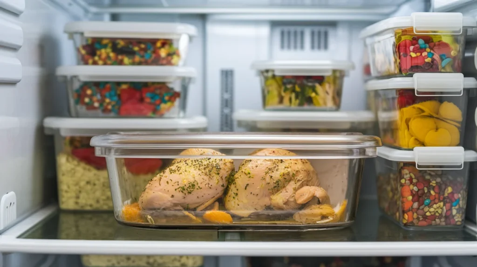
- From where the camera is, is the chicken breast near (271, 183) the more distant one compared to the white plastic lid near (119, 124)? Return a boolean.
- false
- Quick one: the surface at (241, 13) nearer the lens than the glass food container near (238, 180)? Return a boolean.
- false
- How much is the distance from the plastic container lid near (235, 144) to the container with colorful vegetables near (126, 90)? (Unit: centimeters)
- Close to 18 centimeters.
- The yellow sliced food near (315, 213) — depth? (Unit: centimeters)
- Somewhere near 75 centimeters.
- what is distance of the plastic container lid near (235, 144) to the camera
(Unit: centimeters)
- Approximately 75 centimeters.
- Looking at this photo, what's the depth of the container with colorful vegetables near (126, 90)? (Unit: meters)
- 0.87 meters.
